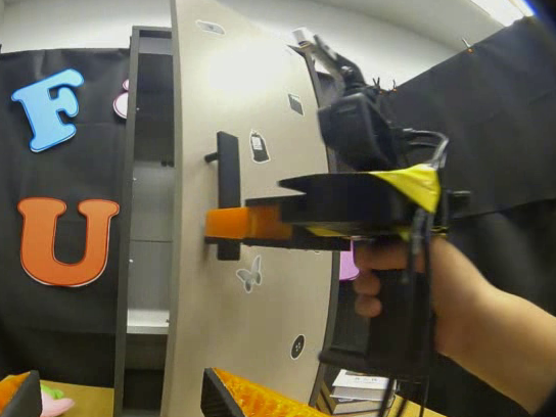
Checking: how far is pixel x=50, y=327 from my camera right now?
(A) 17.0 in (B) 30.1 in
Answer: (B)
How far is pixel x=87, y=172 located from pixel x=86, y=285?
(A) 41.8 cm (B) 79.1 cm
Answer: (A)
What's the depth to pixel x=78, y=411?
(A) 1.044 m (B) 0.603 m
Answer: (B)
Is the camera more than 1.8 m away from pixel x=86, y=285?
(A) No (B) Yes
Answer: (A)
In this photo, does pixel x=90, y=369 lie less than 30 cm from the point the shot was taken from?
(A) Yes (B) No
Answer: (B)
